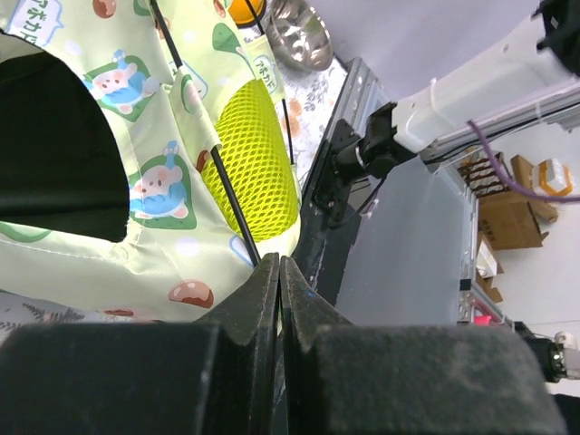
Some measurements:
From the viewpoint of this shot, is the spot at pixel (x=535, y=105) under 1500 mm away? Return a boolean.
true
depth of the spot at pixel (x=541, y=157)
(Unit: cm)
238.3
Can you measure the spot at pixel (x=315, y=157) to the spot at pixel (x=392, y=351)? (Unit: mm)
585
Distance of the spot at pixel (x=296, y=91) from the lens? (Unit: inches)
23.7
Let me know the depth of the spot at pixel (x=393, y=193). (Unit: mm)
732
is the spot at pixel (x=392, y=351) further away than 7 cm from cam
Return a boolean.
false
